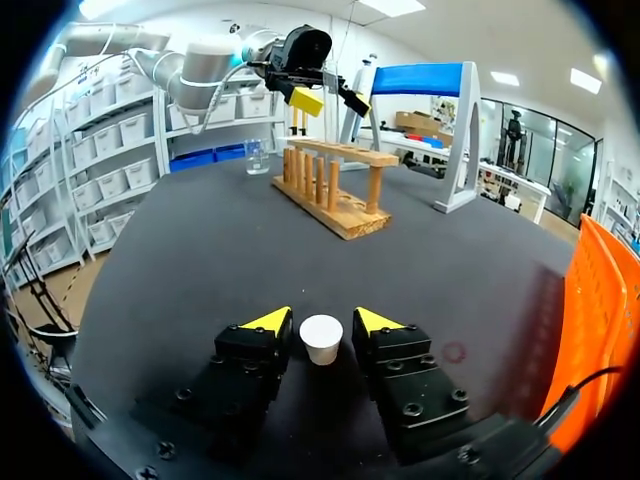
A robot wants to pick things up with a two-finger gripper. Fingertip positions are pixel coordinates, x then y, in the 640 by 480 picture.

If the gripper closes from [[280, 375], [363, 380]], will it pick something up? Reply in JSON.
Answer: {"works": false, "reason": "slips"}

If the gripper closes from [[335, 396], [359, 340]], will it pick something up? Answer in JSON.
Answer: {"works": false, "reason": "slips"}

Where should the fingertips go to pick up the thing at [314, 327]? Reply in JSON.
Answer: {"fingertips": [[284, 347], [359, 347]]}

